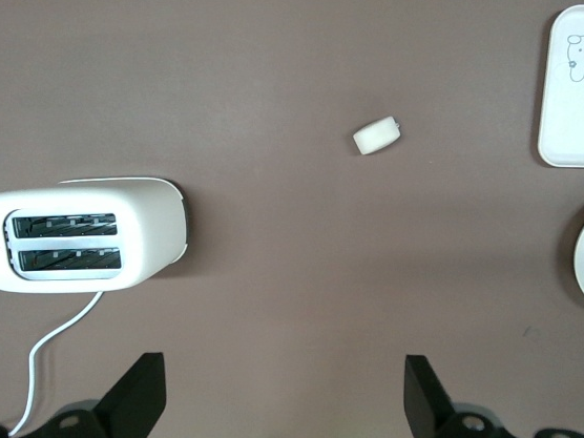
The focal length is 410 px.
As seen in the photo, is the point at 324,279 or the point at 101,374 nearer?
the point at 324,279

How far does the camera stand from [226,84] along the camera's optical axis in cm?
61.2

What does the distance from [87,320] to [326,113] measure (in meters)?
0.517

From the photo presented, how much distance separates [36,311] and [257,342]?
0.376 metres

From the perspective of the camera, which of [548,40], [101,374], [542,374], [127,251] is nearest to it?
[127,251]

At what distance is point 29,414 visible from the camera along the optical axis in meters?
0.725

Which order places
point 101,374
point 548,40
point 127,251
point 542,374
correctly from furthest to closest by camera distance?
point 101,374 → point 542,374 → point 548,40 → point 127,251

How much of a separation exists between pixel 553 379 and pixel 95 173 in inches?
31.79

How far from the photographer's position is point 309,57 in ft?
1.955

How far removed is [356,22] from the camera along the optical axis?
583 millimetres

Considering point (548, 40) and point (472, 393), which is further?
point (472, 393)

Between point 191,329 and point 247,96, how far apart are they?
38.4 centimetres

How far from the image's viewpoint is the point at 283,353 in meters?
0.670

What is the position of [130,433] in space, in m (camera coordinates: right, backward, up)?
(-0.049, -0.125, -0.066)

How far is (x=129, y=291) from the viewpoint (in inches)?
26.59

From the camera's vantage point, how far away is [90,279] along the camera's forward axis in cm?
50.9

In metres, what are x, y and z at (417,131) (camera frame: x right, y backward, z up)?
(0.187, -0.599, 0.130)

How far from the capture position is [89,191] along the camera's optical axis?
1.626 ft

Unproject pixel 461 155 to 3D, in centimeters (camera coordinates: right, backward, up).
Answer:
(25.4, -59.8, 9.4)

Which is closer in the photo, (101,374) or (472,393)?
(472,393)

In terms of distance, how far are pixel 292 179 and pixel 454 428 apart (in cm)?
53.8

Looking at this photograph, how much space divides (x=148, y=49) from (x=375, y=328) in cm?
55.2

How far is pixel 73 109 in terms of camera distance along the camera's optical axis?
637 millimetres
